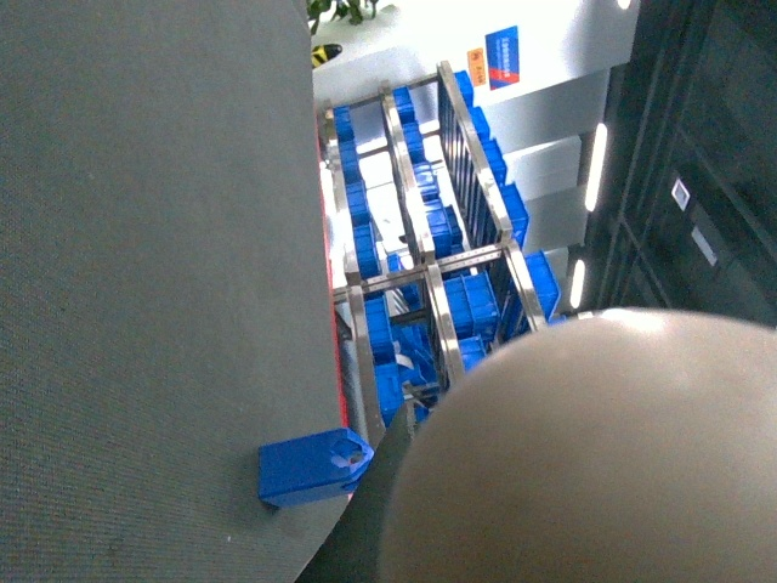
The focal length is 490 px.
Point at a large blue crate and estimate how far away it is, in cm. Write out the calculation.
Location: (319, 467)
Opposite edges: (307, 436), (321, 498)
Size in the image = √((321 - 307)² + (498 - 436)²) = 64 px
Actual size ≈ 5.5 cm
Depth = focal length · actual size / size in the image = 490 · 5.5 / 64 = 42.1 cm
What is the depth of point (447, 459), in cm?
8.0
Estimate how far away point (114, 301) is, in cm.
31.3
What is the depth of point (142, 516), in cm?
29.1
